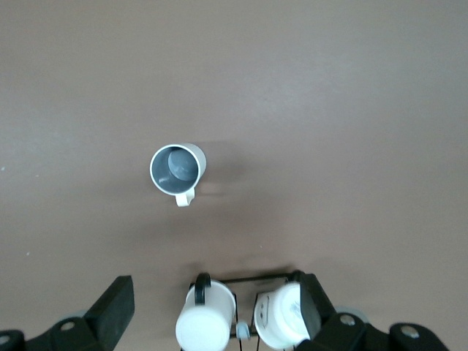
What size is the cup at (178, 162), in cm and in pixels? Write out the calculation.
Real span ~ 9.1 cm
Edge pixels: (166, 193), (186, 143)
Apparent span = sqrt((186 - 166)**2 + (193 - 143)**2) = 54 px
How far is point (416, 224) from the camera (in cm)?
54.6
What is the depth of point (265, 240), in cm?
56.8
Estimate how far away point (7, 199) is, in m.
0.58
